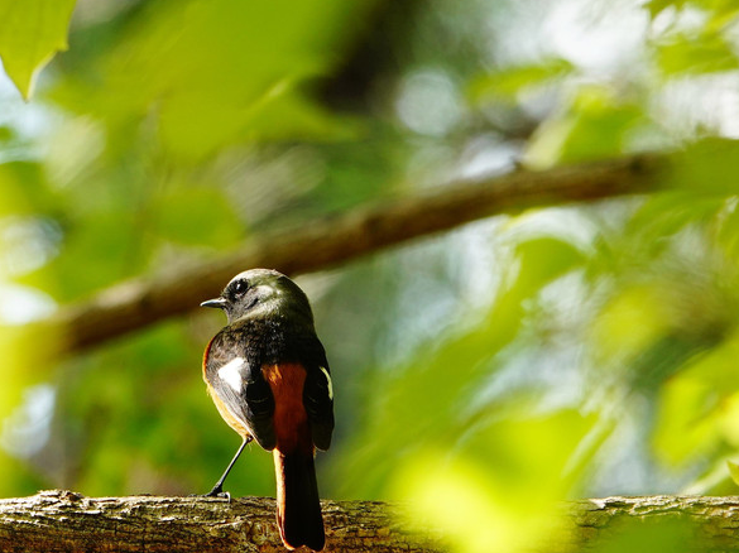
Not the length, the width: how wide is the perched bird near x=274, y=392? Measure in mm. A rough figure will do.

63 mm

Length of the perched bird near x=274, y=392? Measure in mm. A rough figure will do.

146 mm

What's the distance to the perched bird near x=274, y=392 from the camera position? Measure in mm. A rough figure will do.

740 mm

